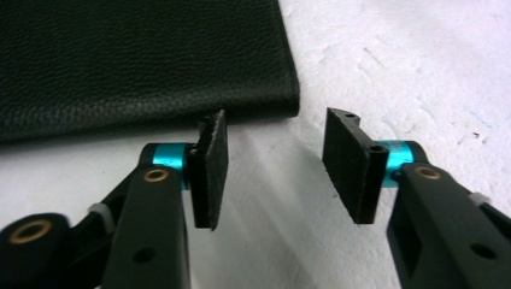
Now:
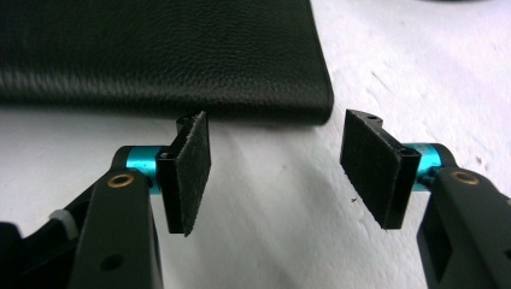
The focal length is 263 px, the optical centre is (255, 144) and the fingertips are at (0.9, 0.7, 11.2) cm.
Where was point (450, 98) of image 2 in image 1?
[446, 71]
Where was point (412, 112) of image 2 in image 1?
[406, 87]
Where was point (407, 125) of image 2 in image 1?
[401, 101]
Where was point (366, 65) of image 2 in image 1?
[358, 41]
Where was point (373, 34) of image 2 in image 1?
[365, 8]
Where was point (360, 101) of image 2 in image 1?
[352, 78]
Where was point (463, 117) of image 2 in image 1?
[460, 91]
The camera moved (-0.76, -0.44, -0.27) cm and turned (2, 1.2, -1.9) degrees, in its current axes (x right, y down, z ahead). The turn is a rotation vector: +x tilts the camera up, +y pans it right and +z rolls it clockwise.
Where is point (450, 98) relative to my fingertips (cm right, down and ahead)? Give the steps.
Match in image 1: (446, 71)
Lens distortion: small
With the camera's turn undone = (446, 71) rotated by (-2, -1.2, 1.9) degrees = (438, 88)
Parallax in x = 438 − 450 = -12 px
Pixels from centre = 438 − 255 = 183 px
Depth = (focal length × move right − pixels from centre × move ahead) ÷ parallax = (263 × (-0.76) − 183 × (-0.27)) ÷ (-12) = (-199.88 − (-49.41)) ÷ (-12) = -150.47 ÷ (-12) = 12.5 cm
Right of the camera = (x − centre x) × depth ÷ focal length = (450 − 255) × 12.5 ÷ 263 = 9.3 cm
Down from the camera = (y − centre y) × depth ÷ focal length = (98 − 144) × 12.5 ÷ 263 = -2.2 cm
From the fingertips = (right, down, depth) − fingertips = (9.3, -2.2, 12.5) − (0.9, 0.7, 11.2) = (8.4, -2.9, 1.3) cm
Would closing now pinch that exact spot? no
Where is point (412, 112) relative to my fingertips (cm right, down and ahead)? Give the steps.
Match in image 1: (406, 87)
Lens distortion: small
With the camera's turn undone = (406, 87) rotated by (-2, -1.2, 1.9) degrees = (399, 102)
Parallax in x = 399 − 412 = -13 px
Pixels from centre = 399 − 255 = 144 px
Depth = (focal length × move right − pixels from centre × move ahead) ÷ parallax = (263 × (-0.76) − 144 × (-0.27)) ÷ (-13) = (-199.88 − (-38.88)) ÷ (-13) = -161 ÷ (-13) = 12.4 cm
Right of the camera = (x − centre x) × depth ÷ focal length = (412 − 255) × 12.4 ÷ 263 = 7.4 cm
Down from the camera = (y − centre y) × depth ÷ focal length = (112 − 144) × 12.4 ÷ 263 = -1.5 cm
From the fingertips = (right, down, depth) − fingertips = (7.4, -1.5, 12.4) − (0.9, 0.7, 11.2) = (6.5, -2.2, 1.2) cm
Would closing now pinch that exact spot? no
